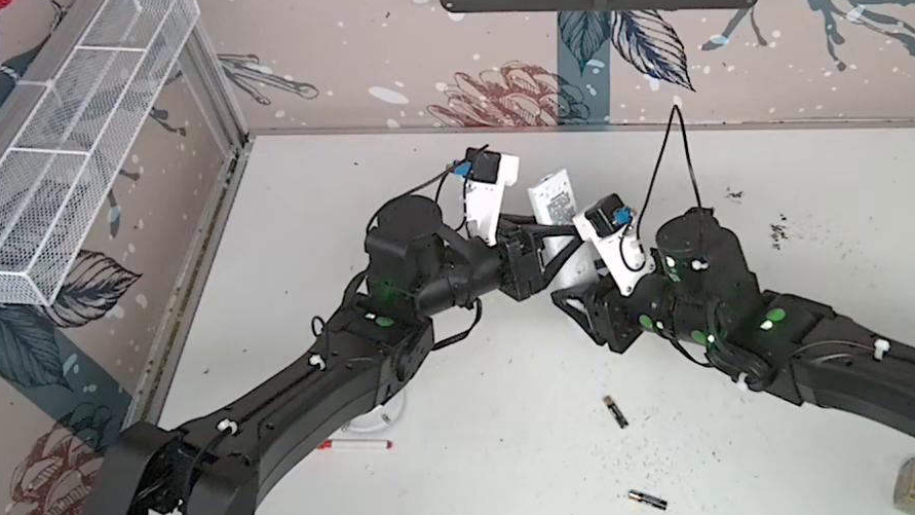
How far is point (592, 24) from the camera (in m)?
1.160
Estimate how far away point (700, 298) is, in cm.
63.5
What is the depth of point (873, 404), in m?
0.552
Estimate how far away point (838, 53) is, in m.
1.189
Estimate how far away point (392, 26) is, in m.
1.154
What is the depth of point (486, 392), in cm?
96.8
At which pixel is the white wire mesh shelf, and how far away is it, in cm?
(110, 79), 88.8 cm
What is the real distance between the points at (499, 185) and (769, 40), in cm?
63.6
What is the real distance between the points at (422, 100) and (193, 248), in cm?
43.2
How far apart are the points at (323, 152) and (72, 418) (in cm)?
52.6
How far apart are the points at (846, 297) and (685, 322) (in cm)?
47.0
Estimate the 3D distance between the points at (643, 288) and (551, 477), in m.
0.301
